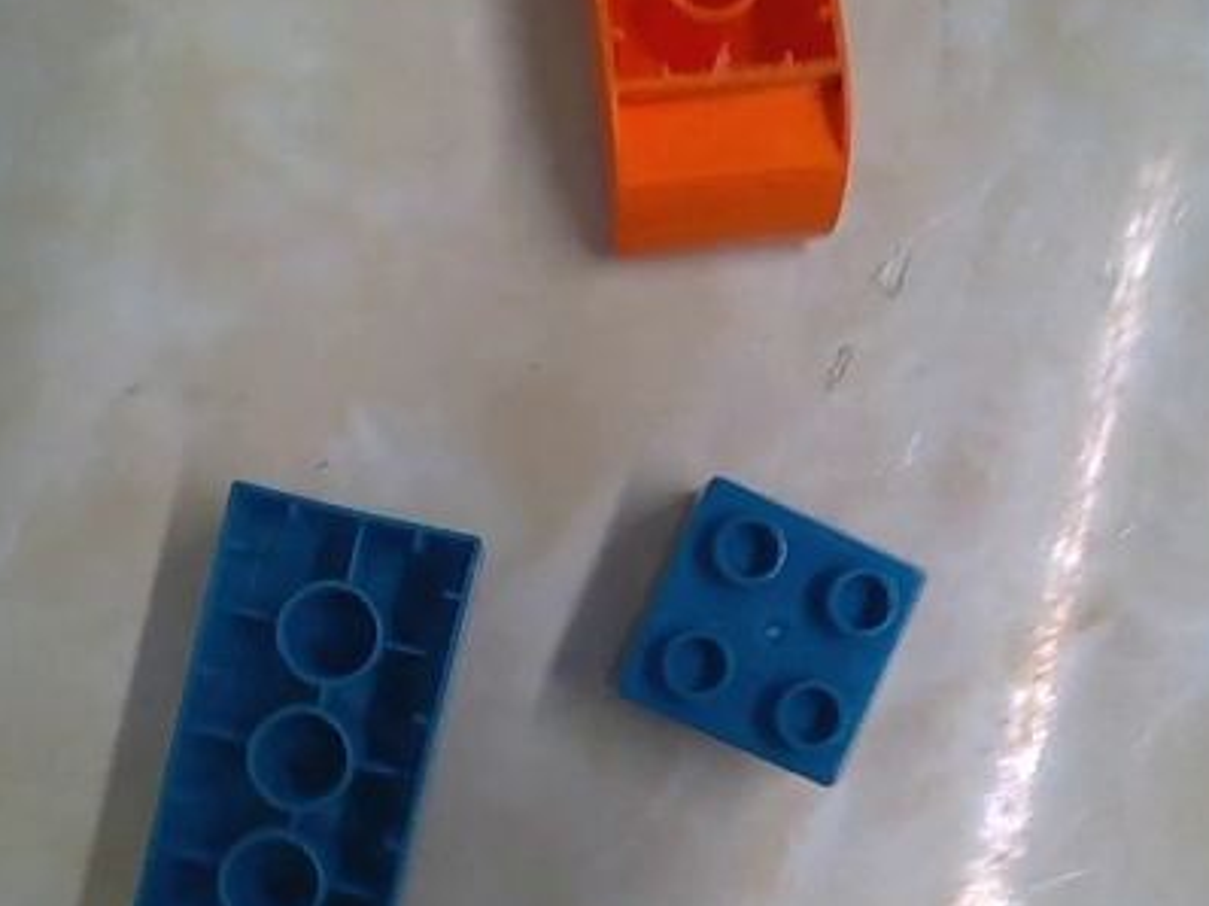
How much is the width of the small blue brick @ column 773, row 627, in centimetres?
Around 3.2 cm.
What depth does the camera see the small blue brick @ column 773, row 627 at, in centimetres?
Around 15.6 cm.
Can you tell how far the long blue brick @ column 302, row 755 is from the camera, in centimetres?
Around 15.2 cm.
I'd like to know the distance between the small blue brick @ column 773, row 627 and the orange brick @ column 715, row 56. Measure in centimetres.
Around 7.6 cm.
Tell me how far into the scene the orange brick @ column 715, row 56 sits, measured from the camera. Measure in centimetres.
Around 15.8 cm.
